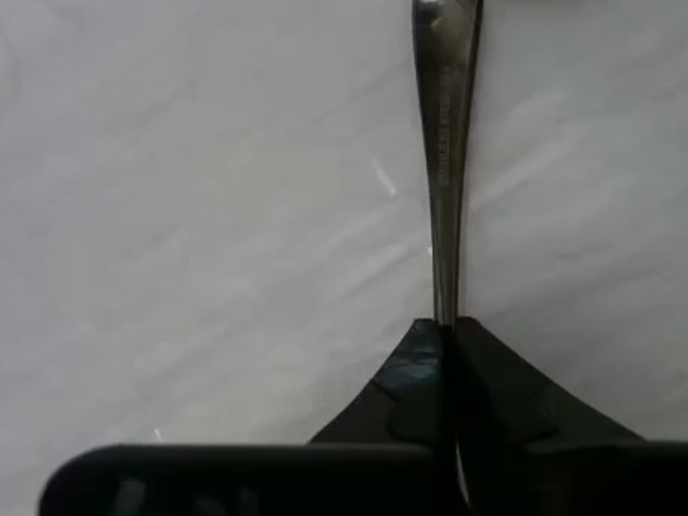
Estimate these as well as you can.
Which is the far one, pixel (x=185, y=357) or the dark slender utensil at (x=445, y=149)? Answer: Pixel (x=185, y=357)
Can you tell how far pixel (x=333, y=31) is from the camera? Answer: 11.9 cm
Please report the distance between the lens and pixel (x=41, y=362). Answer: 14.2 cm
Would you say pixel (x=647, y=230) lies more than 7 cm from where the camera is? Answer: Yep
